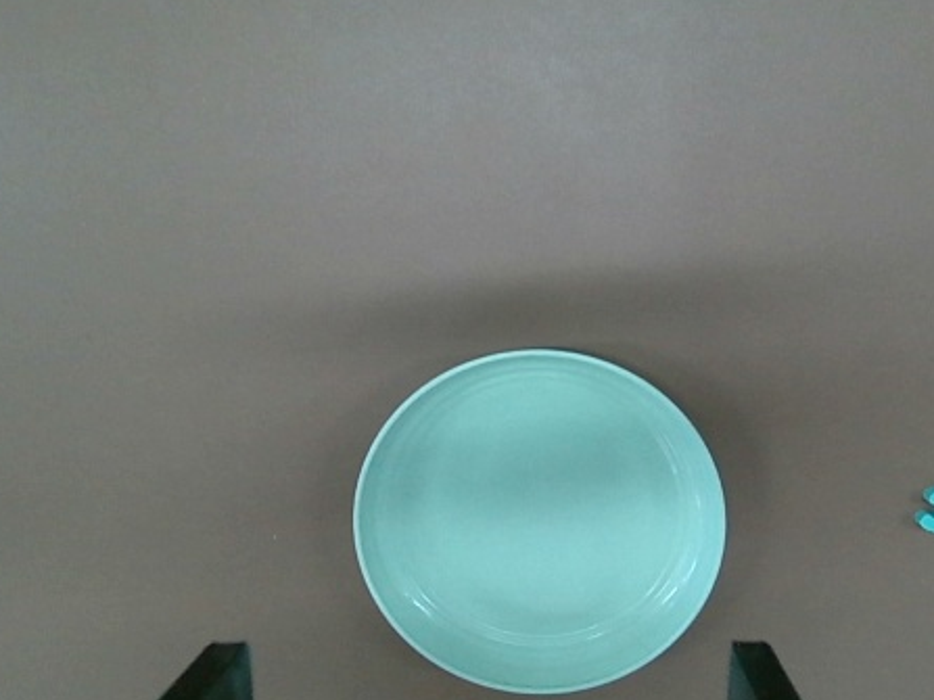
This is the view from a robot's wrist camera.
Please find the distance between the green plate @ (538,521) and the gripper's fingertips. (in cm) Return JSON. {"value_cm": 28.9}
